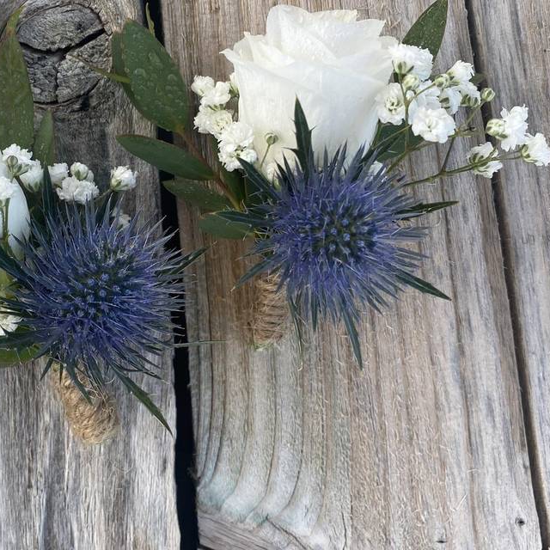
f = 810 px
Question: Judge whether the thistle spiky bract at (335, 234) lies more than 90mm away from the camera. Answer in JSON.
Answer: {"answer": true}

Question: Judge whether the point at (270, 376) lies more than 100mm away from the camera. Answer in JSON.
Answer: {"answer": true}

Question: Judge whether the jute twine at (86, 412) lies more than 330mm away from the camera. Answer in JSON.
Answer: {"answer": false}

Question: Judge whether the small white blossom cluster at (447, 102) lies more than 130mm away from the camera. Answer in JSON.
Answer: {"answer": true}

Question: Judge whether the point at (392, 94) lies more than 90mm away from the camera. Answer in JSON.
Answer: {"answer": true}

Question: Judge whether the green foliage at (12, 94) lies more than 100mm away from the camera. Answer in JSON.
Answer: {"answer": true}

